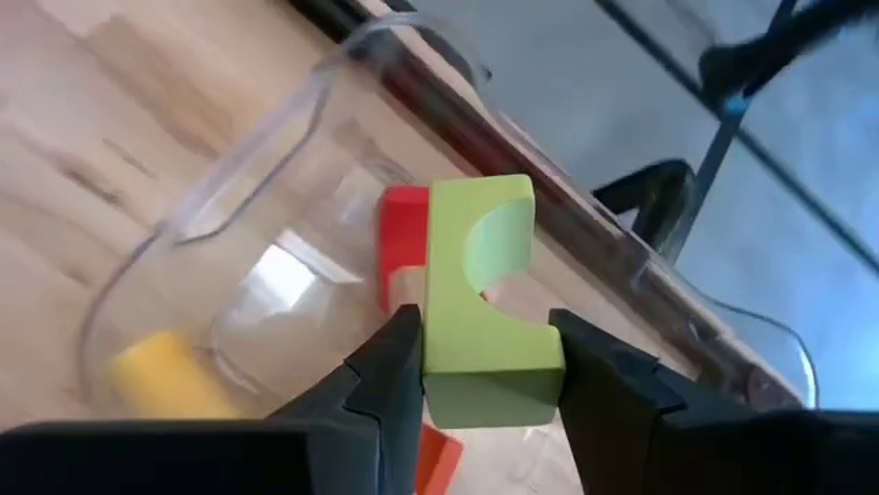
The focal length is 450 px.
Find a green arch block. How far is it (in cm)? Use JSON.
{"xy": [492, 373], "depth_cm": 8.7}
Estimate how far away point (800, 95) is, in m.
1.889
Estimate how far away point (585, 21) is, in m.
1.536
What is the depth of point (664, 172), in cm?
30.5
